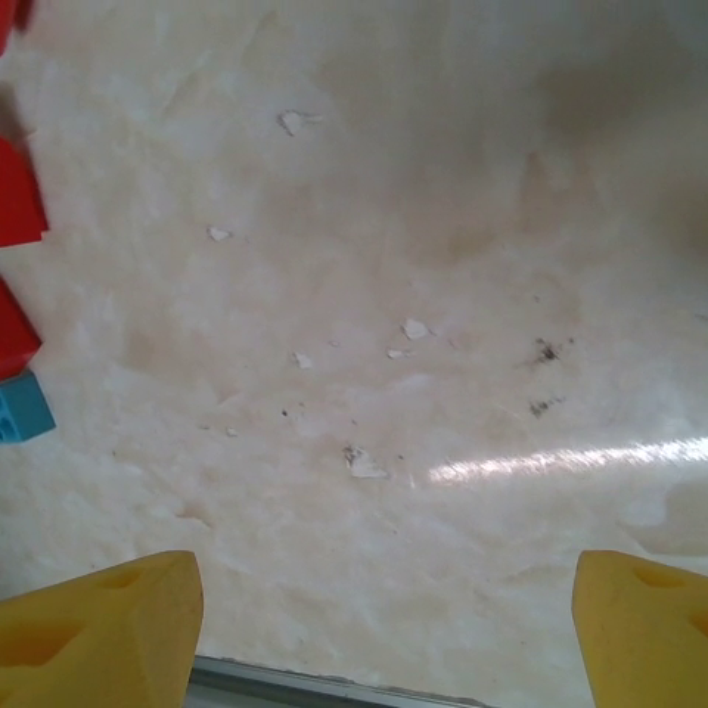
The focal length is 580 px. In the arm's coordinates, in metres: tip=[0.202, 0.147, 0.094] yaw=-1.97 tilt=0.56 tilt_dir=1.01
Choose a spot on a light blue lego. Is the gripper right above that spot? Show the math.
Light blue lego: at (5, 413)
Going straight down, the gripper lands at: (547, 391)
Error right in the image: about -0.268 m
Error up in the image: about -0.065 m
Image right, in the arm's axes = (cos(yaw), sin(yaw)) = (cos(-1.97), sin(-1.97)) = (-0.389, -0.921)
Image up, in the arm's axes = (-sin(yaw), cos(yaw)) = (0.921, -0.389)
Move = error right * image right + error up * image up = -0.268 * (-0.389, -0.921) + (-0.065) * (0.921, -0.389) = (0.044, 0.272) m
Goal = tip + move = (0.202, 0.147) + (0.044, 0.272) = (0.246, 0.419) m
Length of the move = sqrt(0.044^2 + 0.272^2) = 0.276 m
Lined up (within 0.02 m)? 0.276 >= 0.02, so no
